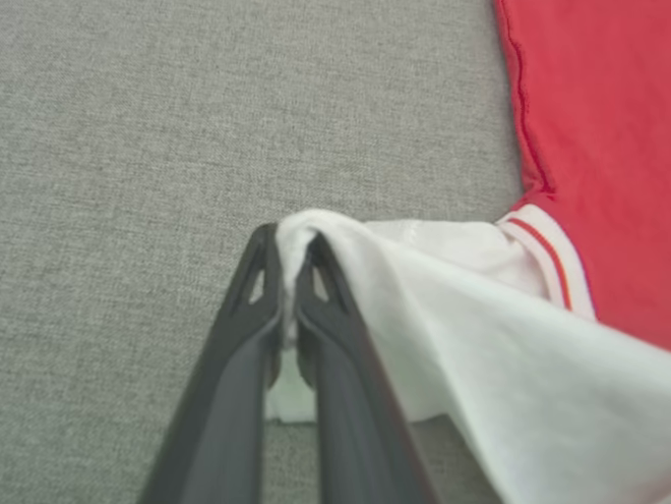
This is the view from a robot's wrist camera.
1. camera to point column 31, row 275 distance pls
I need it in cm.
12.9 centimetres.
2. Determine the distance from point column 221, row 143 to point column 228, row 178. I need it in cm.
1.5 centimetres.
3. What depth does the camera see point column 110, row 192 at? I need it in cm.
14.5 centimetres.
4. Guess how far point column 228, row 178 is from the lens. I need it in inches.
6.2 inches.
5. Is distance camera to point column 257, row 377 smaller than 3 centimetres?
No.
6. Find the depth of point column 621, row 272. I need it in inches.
6.5 inches.
